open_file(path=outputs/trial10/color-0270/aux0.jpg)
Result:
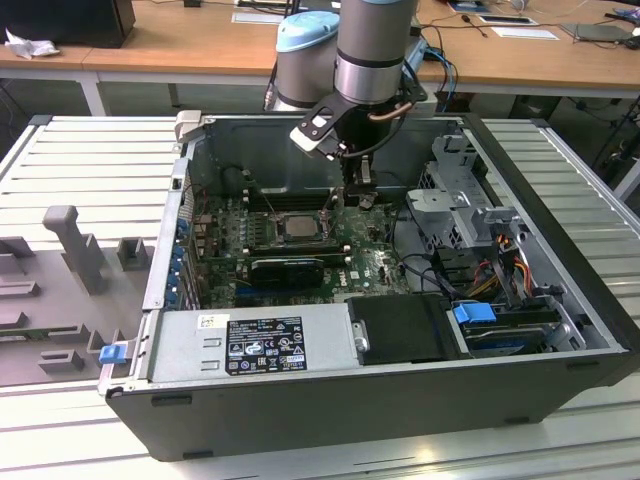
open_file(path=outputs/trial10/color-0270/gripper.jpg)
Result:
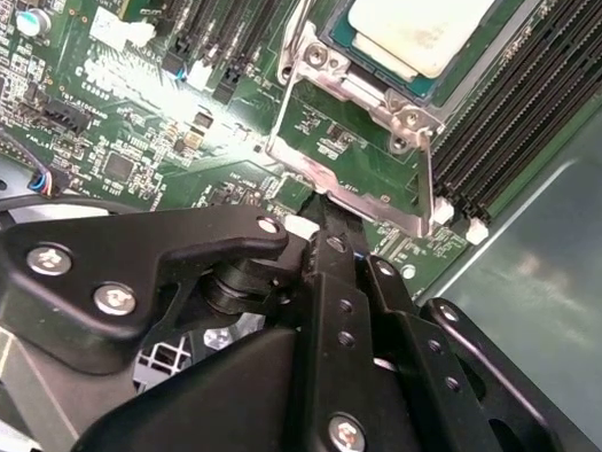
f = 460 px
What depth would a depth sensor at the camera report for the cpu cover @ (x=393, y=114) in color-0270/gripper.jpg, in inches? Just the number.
7
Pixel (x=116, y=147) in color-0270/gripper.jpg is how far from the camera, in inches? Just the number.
8
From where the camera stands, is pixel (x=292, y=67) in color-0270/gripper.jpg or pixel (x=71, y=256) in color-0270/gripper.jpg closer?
pixel (x=71, y=256) in color-0270/gripper.jpg
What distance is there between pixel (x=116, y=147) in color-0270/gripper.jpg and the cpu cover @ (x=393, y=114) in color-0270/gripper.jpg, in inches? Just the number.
5
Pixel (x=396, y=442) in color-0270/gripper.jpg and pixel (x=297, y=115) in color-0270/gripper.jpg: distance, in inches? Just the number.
6
